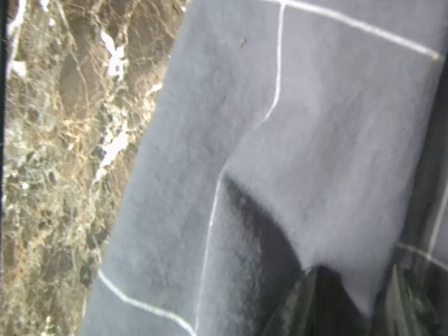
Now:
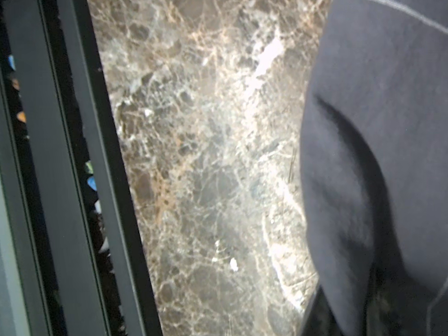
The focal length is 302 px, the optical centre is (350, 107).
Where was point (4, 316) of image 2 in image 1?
out of view
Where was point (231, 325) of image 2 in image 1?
out of view
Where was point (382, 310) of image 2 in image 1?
on the gripper
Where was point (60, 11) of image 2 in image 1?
out of view
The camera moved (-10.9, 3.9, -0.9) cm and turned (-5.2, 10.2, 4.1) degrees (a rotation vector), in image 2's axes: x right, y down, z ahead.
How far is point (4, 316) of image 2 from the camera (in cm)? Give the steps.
Match in image 1: out of view, so can't triangulate
Depth by eye ≈ 14.5 cm
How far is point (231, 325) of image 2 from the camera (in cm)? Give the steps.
Match in image 1: out of view, so can't triangulate
Depth by eye ≈ 13.9 cm
